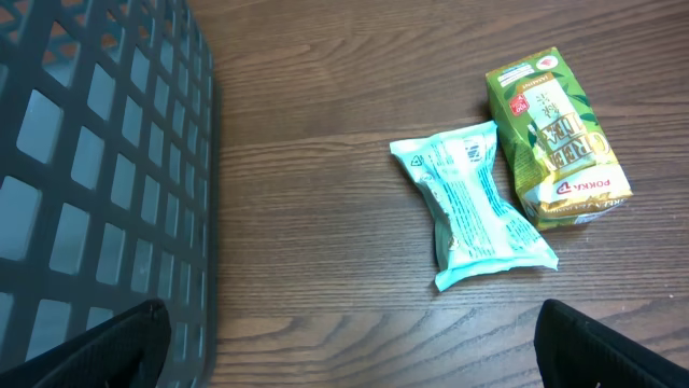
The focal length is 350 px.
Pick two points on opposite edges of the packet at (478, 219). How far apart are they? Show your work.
Physical size ≈ 11.4 cm
Endpoints: (449, 131), (496, 271)
Apparent size = √((496 - 449)² + (271 - 131)²) = 148 px
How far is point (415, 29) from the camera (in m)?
0.368
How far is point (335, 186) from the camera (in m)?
0.309
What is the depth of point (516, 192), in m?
0.281
